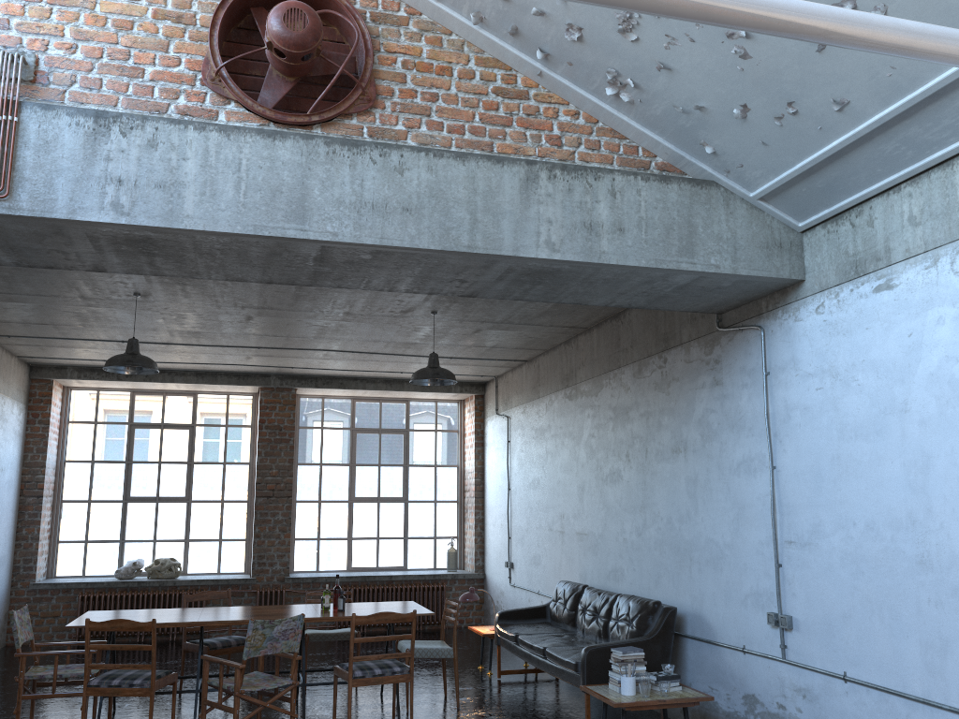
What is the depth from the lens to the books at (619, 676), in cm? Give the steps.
Edge pixels: (608, 673), (635, 677)
Physical span across the line of sight: about 21.4 cm
Span in pixels = sqrt((635 - 608)^2 + (677 - 673)^2) = 27 px
Focal length: about 830 px
Distance = focal length * physical span / span in pixels = 830 * 21.4 / 27 = 657.9 cm
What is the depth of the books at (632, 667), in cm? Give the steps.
Edge pixels: (609, 669), (646, 668)
Physical span across the line of sight: about 29.2 cm
Span in pixels = sqrt((646 - 609)^2 + (669 - 668)^2) = 37 px
Distance = focal length * physical span / span in pixels = 830 * 29.2 / 37 = 655.0 cm
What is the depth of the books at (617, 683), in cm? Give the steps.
Edge pixels: (608, 685), (635, 683)
Physical span across the line of sight: about 21.3 cm
Span in pixels = sqrt((635 - 608)^2 + (685 - 683)^2) = 27 px
Distance = focal length * physical span / span in pixels = 830 * 21.3 / 27 = 654.8 cm
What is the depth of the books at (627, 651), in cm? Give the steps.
Edge pixels: (611, 651), (643, 649)
Physical span across the line of sight: about 25.0 cm
Span in pixels = sqrt((643 - 611)^2 + (651 - 649)^2) = 32 px
Distance = focal length * physical span / span in pixels = 830 * 25.0 / 32 = 648.4 cm
